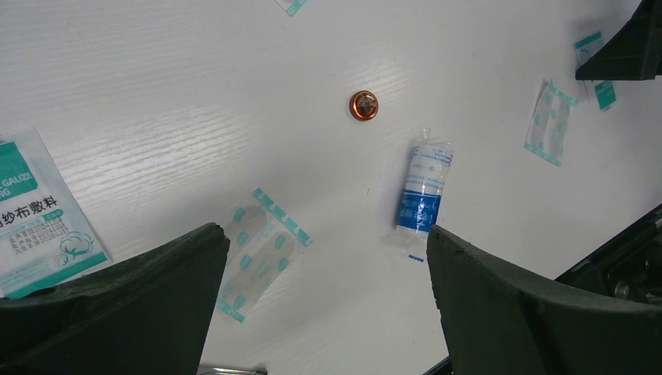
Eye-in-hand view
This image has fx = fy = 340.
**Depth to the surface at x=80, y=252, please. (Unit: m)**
0.224

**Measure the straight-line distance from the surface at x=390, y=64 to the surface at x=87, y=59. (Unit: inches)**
9.3

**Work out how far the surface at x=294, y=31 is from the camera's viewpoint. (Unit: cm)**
27.8

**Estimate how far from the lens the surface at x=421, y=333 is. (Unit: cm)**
33.5

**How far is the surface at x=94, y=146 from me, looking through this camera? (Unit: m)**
0.226

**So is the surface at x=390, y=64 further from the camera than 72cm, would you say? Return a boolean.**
False

